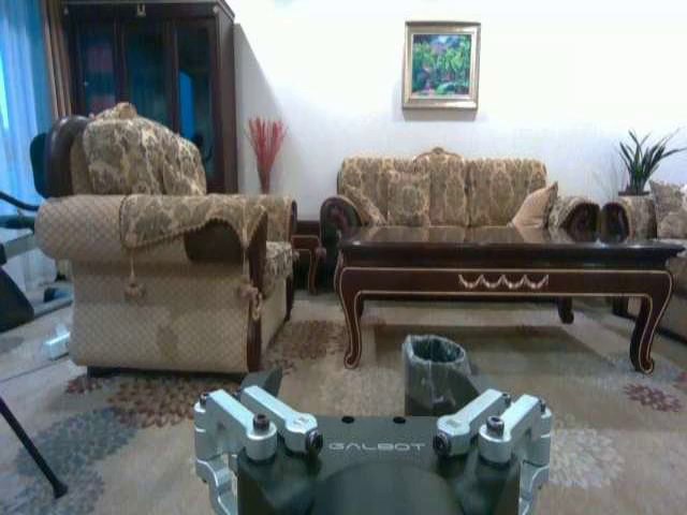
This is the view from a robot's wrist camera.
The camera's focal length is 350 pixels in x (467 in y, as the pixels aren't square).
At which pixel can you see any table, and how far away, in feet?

(505, 259), 6 feet

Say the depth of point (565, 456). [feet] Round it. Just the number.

4

